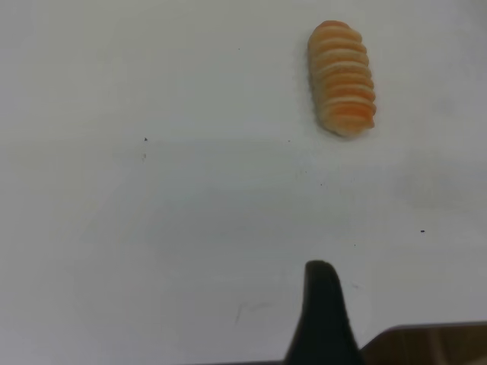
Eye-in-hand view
Would you mind estimating how wide the bread is? Reply in plain English.
A gripper closing on the bread needs an opening of about 6.4 cm.
Looking at this photo, what's the depth of the bread? Reply in plain English.
From where the picture was taken, the bread is about 48.4 cm away.
